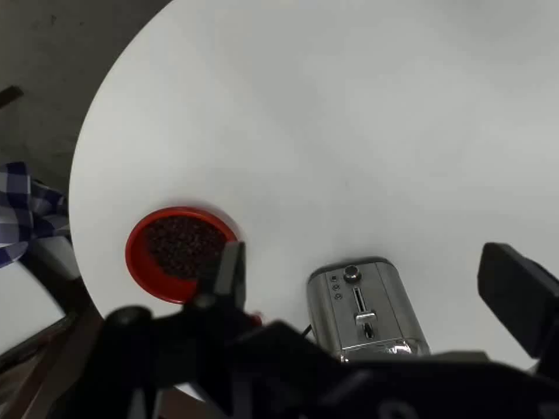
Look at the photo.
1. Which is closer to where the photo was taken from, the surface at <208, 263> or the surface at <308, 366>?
the surface at <308, 366>
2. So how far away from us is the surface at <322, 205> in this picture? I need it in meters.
approximately 0.644 m
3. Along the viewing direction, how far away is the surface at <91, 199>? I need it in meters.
approximately 0.638 m
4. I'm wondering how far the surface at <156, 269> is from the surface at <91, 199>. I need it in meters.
approximately 0.143 m
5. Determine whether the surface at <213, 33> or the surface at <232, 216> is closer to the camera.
the surface at <213, 33>
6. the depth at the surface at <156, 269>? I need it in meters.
approximately 0.676 m
